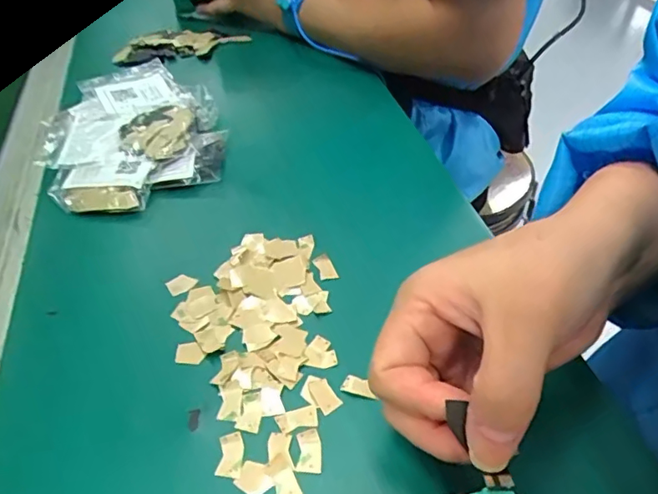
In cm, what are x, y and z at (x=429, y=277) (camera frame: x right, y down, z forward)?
(4.3, 1.3, 23.4)

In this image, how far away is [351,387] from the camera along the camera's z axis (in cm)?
28.0

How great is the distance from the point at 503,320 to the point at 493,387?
0.084ft

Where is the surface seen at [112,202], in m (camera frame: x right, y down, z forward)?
(-0.150, -0.031, 0.379)

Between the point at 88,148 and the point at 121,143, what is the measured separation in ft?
0.086

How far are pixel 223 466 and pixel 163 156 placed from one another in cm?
24.8

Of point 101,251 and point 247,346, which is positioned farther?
point 101,251

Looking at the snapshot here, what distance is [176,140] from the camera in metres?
0.419

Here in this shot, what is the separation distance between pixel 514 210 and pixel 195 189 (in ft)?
1.891

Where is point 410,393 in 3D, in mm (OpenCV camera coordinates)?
(33, 59, 220)

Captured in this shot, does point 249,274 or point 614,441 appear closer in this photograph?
point 614,441

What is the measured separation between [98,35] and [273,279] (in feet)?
1.730

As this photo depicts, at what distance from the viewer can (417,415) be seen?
0.222 metres

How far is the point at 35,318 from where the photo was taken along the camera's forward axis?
0.315 meters

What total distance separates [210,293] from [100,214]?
114mm

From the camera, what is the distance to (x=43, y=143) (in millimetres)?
423

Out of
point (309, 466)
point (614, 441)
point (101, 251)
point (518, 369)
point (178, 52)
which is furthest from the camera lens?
point (178, 52)

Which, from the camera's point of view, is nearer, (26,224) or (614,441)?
(614,441)

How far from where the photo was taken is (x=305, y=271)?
34.2cm

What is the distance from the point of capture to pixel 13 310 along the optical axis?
1.059 ft

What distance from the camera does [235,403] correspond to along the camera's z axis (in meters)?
0.270

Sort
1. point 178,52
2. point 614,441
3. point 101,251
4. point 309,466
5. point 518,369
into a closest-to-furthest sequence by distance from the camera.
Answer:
point 518,369 → point 309,466 → point 614,441 → point 101,251 → point 178,52

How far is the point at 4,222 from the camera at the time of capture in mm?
375
